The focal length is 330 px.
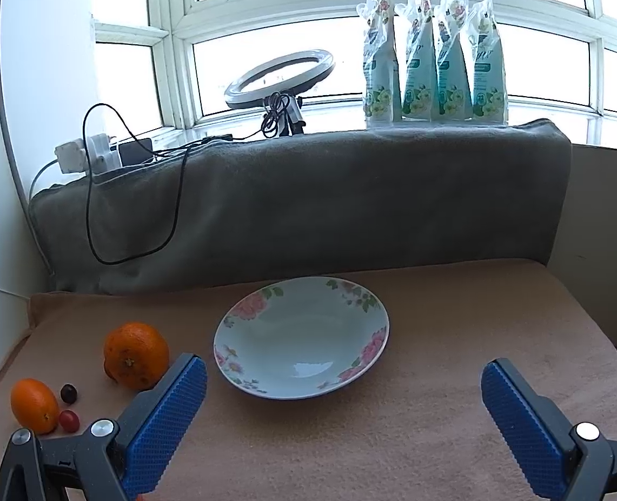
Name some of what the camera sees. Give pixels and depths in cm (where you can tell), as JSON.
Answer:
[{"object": "plate", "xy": [241, 312], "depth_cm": 37.0}, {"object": "smooth orange", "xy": [33, 405]}, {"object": "ring light", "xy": [278, 80]}]

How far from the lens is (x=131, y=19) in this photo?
0.76 meters

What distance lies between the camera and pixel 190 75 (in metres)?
1.01

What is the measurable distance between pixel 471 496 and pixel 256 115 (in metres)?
1.12

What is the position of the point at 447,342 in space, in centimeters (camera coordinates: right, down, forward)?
(14.1, 9.4, 31.0)

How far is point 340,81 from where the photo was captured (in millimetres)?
1026

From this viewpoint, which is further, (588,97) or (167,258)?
(588,97)

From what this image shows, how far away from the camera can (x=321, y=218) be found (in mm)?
386

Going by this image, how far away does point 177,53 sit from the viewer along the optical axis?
0.95 meters

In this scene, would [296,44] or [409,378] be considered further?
[296,44]

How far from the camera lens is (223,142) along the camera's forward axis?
38.4cm

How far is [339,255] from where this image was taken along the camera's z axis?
0.41m

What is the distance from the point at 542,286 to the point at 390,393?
0.25m

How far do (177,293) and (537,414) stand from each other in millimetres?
449

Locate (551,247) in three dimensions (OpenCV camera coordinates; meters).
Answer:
(0.341, -0.008, 0.380)

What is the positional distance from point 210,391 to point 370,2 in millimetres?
595

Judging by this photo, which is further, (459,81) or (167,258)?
(459,81)

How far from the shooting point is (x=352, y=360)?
29.4 cm
